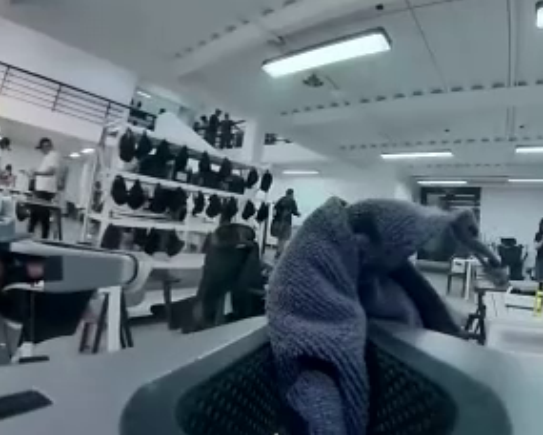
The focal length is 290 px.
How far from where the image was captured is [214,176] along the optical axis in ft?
11.048

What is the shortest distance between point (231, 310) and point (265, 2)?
2.475 meters

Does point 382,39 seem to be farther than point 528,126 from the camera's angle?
No

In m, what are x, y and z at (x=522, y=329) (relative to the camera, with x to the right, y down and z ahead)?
(1.337, 0.677, 1.200)

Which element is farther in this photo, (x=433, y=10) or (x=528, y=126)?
(x=528, y=126)

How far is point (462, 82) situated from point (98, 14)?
4.004 meters

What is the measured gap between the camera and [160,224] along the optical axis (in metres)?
2.871

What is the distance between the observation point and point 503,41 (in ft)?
5.609

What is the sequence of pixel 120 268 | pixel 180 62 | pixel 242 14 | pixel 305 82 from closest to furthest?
pixel 120 268 → pixel 242 14 → pixel 305 82 → pixel 180 62

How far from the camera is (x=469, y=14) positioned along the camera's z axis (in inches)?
61.27

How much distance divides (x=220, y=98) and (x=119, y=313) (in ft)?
10.215

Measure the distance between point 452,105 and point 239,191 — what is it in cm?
289.1

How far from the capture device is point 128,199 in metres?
2.570

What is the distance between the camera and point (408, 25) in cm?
190.0

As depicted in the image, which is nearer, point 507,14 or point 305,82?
point 507,14

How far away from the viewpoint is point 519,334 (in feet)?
4.810

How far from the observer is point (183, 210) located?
3069 mm

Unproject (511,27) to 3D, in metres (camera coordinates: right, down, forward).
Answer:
(1.926, -1.516, 1.521)

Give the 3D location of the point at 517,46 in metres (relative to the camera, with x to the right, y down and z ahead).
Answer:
(2.161, -1.482, 1.702)

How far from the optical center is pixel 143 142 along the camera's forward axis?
2.614m

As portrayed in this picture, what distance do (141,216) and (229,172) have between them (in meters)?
1.124

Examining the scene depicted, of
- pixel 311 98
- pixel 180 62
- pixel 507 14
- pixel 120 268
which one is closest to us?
pixel 120 268

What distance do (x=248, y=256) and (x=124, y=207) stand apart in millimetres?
1267
